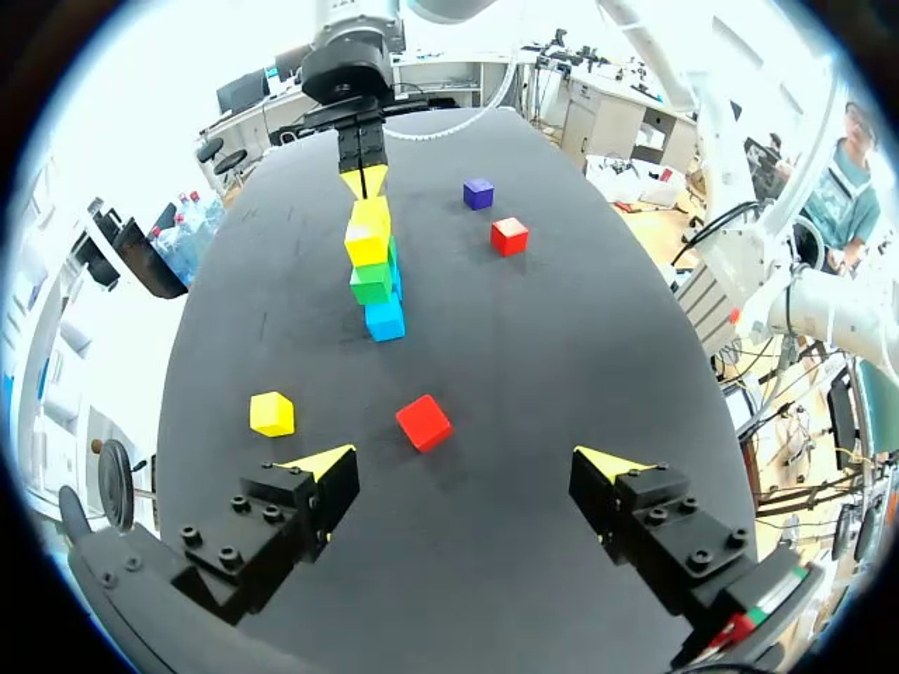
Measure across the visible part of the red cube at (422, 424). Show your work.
Real size ≈ 3.2 cm
Opposite edges: (407, 435), (443, 411)
Size in pixels = √((443 − 407)² + (435 − 411)²) = 43 px
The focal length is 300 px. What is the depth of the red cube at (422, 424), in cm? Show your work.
Depth = focal length × real size / size in pixels = 300 × 3.2 / 43 = 22.3 cm
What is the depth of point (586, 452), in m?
0.099
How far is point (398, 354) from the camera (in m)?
0.264
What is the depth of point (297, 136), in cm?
118.0
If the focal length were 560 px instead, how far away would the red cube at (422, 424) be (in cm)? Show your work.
Depth = focal length × real size / size in pixels = 560 × 3.2 / 43 = 41.7 cm
